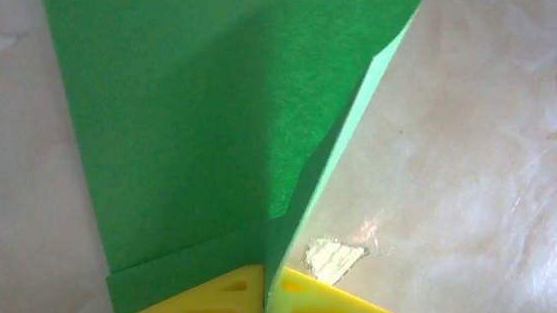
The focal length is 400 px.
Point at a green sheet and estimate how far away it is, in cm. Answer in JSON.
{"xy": [220, 26], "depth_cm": 9.9}
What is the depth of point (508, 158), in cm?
12.4
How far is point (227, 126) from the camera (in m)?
0.10
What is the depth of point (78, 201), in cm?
9.1
